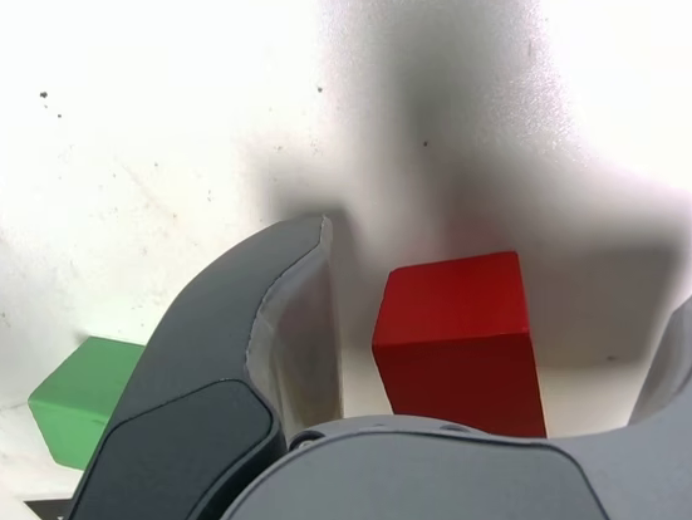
What's the z-distance of pixel (629, 234) from the camera? (Unit: centimeters) ~14.1 cm.
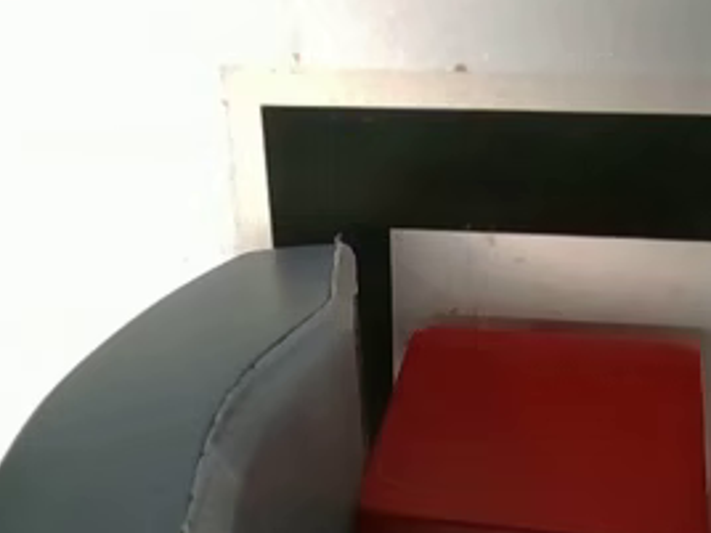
What's the z-distance of pixel (3, 3) from the camera? (Unit: centimeters) ~15.0 cm.
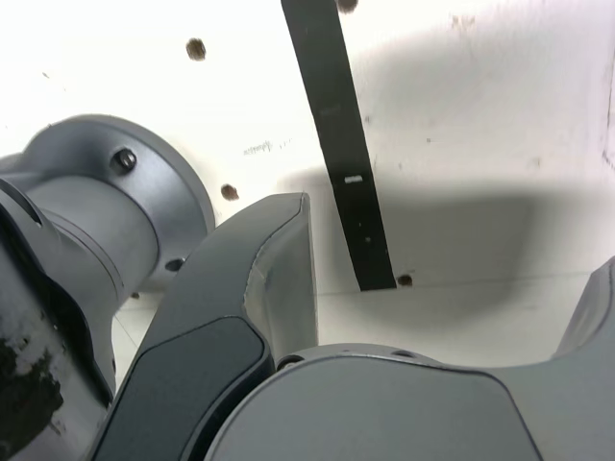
What's the z-distance of pixel (251, 153) from the camera? (Unit: centimeters) ~17.7 cm.
